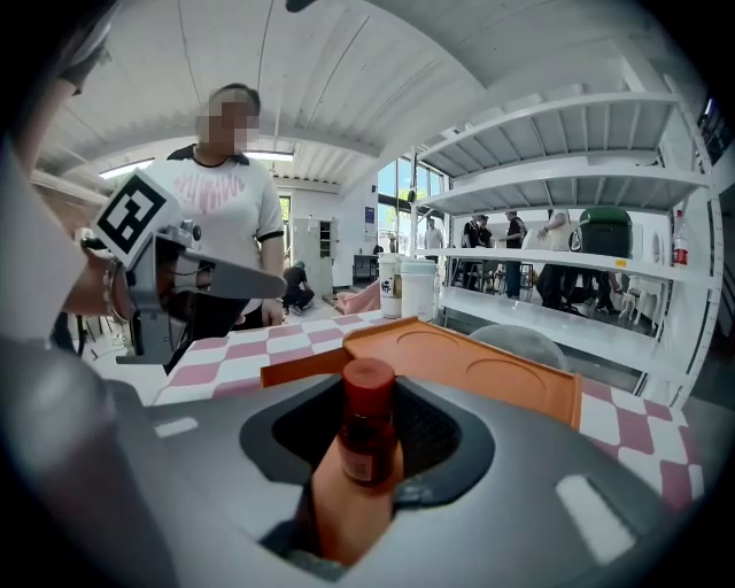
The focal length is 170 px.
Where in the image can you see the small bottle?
(368,432)

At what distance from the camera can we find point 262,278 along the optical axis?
162mm

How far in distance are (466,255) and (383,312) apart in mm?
816

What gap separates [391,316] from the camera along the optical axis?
515mm

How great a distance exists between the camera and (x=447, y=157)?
3.838 feet

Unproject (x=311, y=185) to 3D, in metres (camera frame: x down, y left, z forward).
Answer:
(-2.482, 1.359, 3.588)

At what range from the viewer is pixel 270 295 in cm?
17.1

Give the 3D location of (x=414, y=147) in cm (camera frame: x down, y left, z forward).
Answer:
(-125.2, -38.4, 123.1)

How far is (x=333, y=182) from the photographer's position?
12.393ft

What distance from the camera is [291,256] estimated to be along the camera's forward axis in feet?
12.101

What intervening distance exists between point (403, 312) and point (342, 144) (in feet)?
9.270

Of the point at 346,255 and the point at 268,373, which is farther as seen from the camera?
the point at 346,255

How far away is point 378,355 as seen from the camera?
0.194m

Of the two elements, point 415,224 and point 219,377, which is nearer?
point 219,377

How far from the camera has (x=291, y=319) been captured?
251.6 centimetres

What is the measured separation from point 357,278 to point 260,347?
4208 mm

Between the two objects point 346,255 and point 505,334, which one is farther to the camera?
point 346,255

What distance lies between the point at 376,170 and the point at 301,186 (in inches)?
72.05
